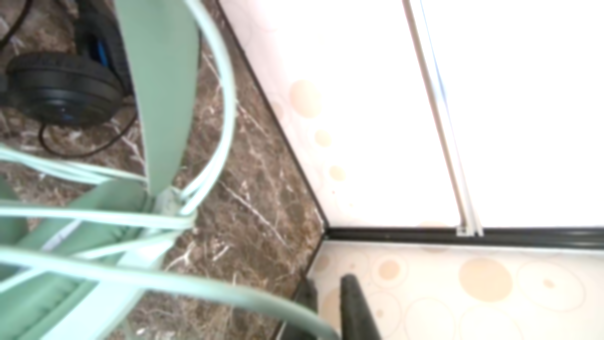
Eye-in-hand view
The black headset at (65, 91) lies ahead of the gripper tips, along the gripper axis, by 21cm.
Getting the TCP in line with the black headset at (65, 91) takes 29cm left and 1cm up.
